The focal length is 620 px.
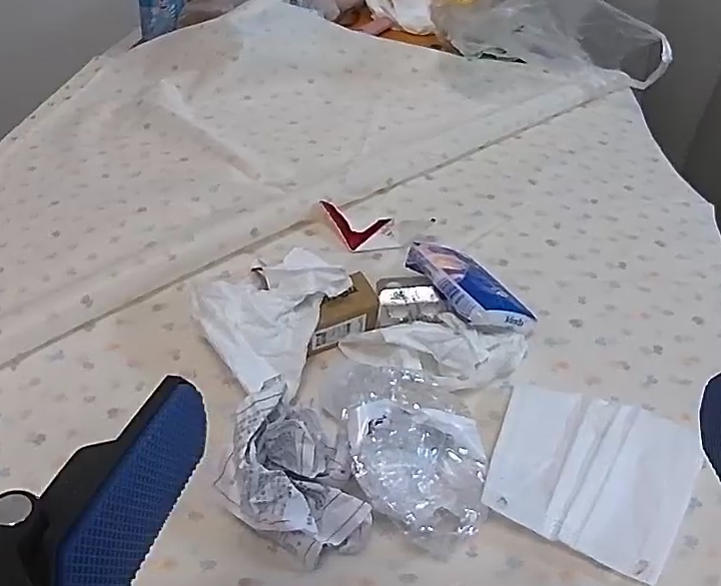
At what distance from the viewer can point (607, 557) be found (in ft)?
0.829

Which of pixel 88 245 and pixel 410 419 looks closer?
pixel 410 419

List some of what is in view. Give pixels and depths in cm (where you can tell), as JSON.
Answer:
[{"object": "clear plastic wrapper", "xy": [416, 463]}, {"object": "small brown box", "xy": [345, 312], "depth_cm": 34.4}, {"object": "flat white napkin", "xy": [596, 483], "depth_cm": 27.4}, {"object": "cloth-covered table", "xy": [50, 206], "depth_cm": 46.5}, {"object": "blue tissue pack", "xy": [471, 286], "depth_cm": 34.3}, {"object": "red scrap", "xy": [353, 238], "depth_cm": 43.3}]

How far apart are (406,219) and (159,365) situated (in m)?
0.214

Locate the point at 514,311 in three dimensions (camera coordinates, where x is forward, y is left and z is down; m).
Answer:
(0.341, -0.086, 0.011)

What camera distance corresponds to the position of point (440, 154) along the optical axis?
0.508 meters

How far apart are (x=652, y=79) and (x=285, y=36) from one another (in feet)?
1.355

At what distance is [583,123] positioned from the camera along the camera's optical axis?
603 millimetres

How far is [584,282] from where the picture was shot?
40.5 cm

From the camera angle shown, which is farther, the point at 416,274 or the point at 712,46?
the point at 712,46

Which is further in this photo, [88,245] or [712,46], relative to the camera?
[712,46]

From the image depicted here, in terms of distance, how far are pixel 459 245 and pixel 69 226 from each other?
0.302 m

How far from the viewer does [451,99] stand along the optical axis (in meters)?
0.632

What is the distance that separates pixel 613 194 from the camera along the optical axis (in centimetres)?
49.2

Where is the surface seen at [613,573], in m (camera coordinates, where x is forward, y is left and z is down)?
(0.247, -0.110, 0.134)

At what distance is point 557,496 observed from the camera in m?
0.271

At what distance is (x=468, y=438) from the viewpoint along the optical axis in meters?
0.287

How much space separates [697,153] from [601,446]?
734 mm
